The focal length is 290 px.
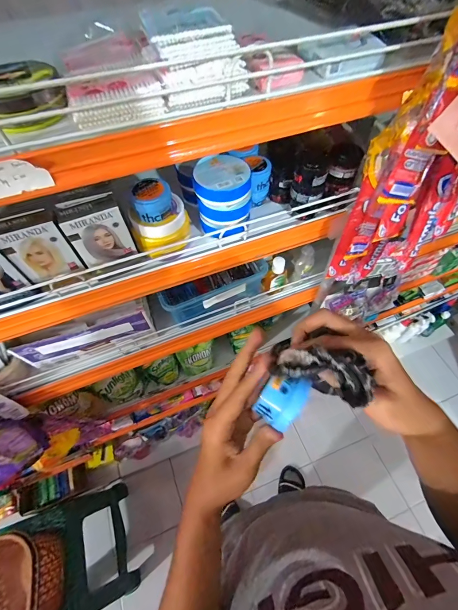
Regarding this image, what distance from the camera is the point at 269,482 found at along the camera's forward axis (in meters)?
1.30

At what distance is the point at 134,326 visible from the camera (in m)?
0.52

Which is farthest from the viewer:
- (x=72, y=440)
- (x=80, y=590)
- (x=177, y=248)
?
(x=80, y=590)

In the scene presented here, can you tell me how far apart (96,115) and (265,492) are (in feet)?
4.80

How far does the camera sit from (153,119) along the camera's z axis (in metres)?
0.27

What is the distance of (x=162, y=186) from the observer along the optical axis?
371 mm

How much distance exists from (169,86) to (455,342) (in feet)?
6.37

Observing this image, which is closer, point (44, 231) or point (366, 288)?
point (44, 231)

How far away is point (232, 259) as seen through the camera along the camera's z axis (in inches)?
18.92

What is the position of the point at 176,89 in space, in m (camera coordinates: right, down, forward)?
(-0.046, -0.192, 0.258)

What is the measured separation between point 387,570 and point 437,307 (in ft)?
4.47

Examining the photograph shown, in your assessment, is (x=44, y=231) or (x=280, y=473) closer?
(x=44, y=231)

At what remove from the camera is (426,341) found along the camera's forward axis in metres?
1.49

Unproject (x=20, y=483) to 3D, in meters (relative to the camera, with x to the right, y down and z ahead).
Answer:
(-0.728, 0.621, 1.013)

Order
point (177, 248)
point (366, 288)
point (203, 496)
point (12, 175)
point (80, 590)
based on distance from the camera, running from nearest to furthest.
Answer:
point (12, 175)
point (203, 496)
point (177, 248)
point (366, 288)
point (80, 590)

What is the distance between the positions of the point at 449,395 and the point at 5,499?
2053mm

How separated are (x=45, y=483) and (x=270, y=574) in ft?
4.03

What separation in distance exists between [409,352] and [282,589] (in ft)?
4.98

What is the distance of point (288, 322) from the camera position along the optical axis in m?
0.93

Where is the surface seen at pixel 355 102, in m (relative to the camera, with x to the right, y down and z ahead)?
(0.139, -0.221, 0.318)

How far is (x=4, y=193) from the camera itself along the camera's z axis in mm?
259

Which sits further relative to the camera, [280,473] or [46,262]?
[280,473]

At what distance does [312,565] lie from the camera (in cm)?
27.2
